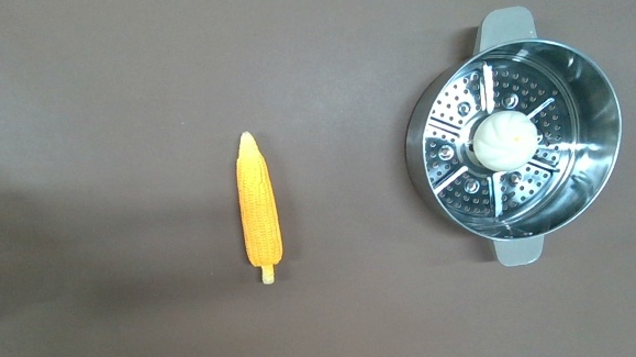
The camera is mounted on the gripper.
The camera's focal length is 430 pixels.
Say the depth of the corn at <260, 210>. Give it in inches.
It's about 21.9 inches away.
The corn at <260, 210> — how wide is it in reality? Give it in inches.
It's about 1.9 inches across.
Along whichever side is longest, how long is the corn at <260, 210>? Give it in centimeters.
Looks like 20.9 centimeters.
